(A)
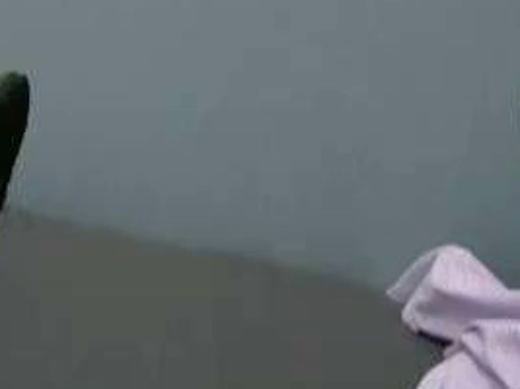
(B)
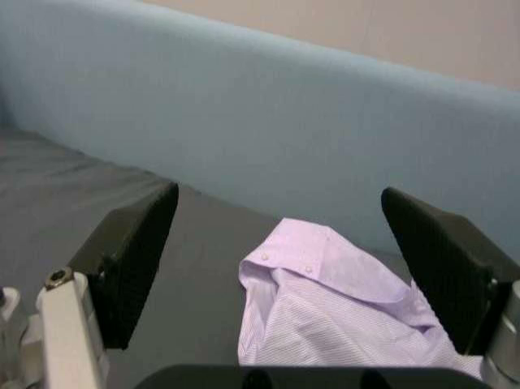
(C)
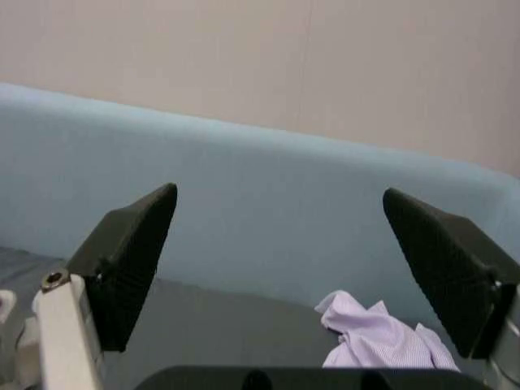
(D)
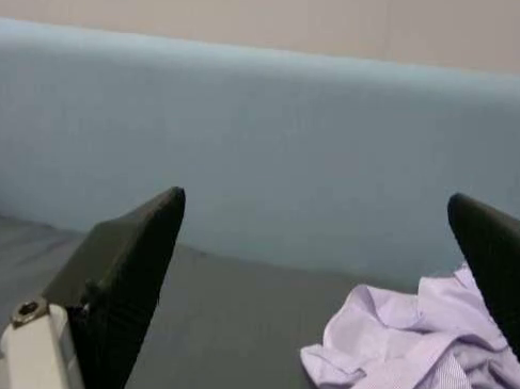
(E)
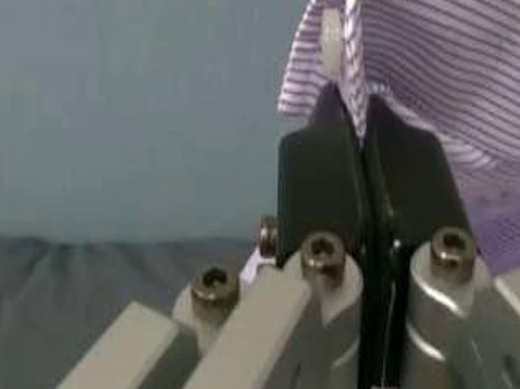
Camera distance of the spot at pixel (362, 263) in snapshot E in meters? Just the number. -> 0.101
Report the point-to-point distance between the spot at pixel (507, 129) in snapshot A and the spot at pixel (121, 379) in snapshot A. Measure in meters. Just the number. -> 0.482
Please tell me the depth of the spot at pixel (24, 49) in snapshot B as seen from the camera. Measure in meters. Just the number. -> 0.788
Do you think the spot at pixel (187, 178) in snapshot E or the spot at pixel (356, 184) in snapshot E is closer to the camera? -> spot at pixel (356, 184) in snapshot E
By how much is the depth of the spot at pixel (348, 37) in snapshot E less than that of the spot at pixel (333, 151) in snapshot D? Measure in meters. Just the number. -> 0.607
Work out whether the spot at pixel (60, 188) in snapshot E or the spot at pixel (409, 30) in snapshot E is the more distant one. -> spot at pixel (60, 188) in snapshot E
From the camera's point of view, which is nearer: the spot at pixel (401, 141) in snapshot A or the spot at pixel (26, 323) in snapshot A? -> spot at pixel (26, 323) in snapshot A
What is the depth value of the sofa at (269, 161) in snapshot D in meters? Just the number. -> 0.768
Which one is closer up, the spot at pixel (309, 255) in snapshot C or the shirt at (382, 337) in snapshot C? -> shirt at (382, 337) in snapshot C
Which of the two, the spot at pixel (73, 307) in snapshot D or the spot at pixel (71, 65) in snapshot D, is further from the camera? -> spot at pixel (71, 65) in snapshot D
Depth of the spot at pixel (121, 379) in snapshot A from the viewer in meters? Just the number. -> 0.562
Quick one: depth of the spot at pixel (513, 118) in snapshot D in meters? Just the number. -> 0.649
